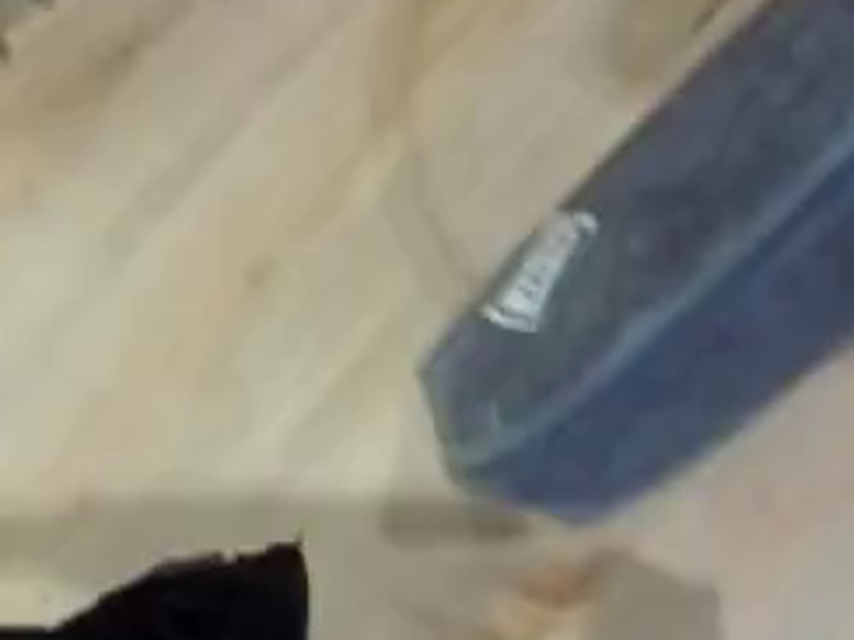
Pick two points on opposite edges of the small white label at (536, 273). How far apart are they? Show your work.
Actual size ≈ 3.9 cm
Opposite edges: (506, 326), (572, 215)
Size in the image = sqrt((572 - 506)^2 + (326 - 215)^2) = 129 px
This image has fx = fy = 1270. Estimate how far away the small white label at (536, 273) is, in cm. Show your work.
Distance from the camera = focal length * actual size / size in the image = 1270 * 3.9 / 129 = 38.4 cm
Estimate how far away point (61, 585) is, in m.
0.40
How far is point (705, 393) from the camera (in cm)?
33.2
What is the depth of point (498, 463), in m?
0.35
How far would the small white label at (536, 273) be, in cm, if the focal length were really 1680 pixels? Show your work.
Distance from the camera = focal length * actual size / size in the image = 1680 * 3.9 / 129 = 50.8 cm
